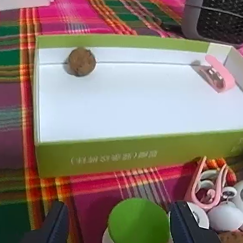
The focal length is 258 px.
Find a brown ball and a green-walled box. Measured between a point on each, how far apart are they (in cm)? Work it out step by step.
Brown ball: at (81, 61), depth ~ 23.7 cm
Green-walled box: at (161, 150), depth ~ 17.3 cm
Offset in the image plane ~ 10.5 cm
Depth offset = 23.7 - 17.3 = 6.4 cm
Distance = sqrt(offset in the image plane**2 + depth offset**2) = sqrt(10.5**2 + 6.4**2) = 12.3 cm
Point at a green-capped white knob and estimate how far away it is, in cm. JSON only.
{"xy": [139, 229], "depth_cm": 12.5}
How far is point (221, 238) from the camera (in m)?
0.134
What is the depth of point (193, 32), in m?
0.337
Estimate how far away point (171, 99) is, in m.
0.250
